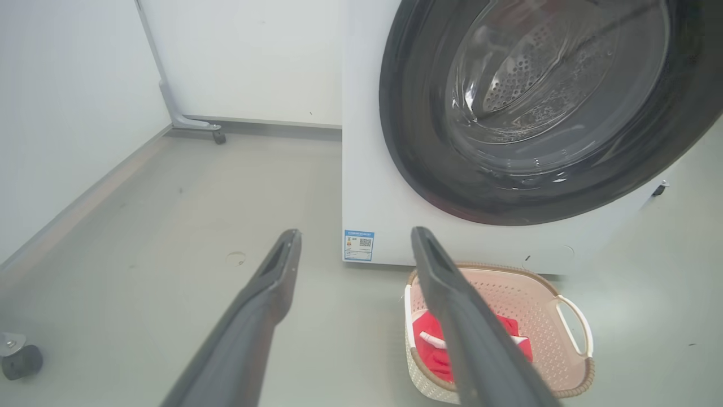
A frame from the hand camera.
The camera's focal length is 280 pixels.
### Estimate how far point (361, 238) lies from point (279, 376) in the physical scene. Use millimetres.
325

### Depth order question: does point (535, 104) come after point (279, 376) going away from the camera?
No.

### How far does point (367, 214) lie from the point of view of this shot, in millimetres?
590

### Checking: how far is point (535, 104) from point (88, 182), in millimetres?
1207

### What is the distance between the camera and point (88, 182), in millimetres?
833

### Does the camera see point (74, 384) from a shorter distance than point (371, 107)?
No.

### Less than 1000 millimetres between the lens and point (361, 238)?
Yes.

